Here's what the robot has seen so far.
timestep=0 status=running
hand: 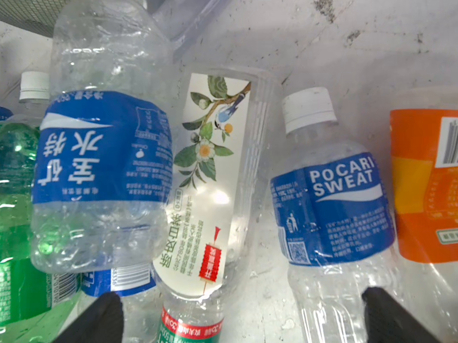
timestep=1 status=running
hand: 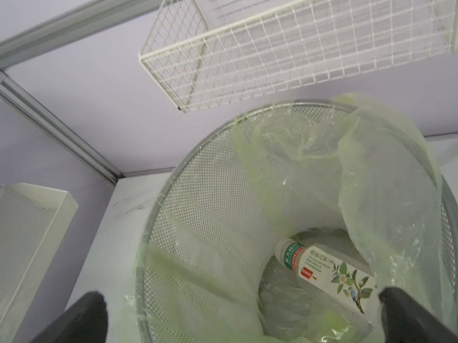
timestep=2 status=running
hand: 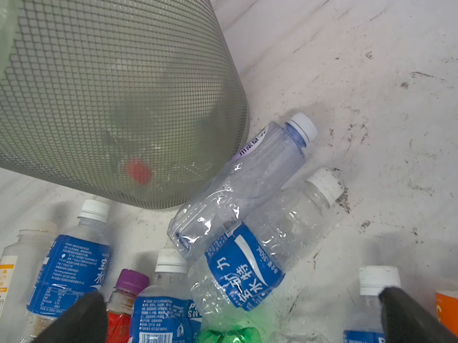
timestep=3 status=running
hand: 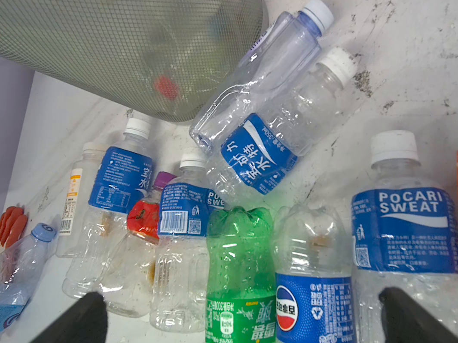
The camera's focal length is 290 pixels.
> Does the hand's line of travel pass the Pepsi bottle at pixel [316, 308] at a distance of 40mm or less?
no
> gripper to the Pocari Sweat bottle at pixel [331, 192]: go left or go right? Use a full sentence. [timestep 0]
The Pocari Sweat bottle at pixel [331, 192] is positioned to the gripper's right.
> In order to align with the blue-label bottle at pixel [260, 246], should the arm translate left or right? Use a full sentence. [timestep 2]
The blue-label bottle at pixel [260, 246] lies to the gripper's right.
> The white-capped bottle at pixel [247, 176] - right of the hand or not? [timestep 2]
yes
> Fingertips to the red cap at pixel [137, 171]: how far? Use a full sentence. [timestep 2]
The distance from the fingertips to the red cap at pixel [137, 171] is 175mm.
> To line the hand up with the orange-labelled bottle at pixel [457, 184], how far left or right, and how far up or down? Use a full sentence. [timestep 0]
For a straight-on approach to the orange-labelled bottle at pixel [457, 184], shift the end effector 111mm right and 3mm up.
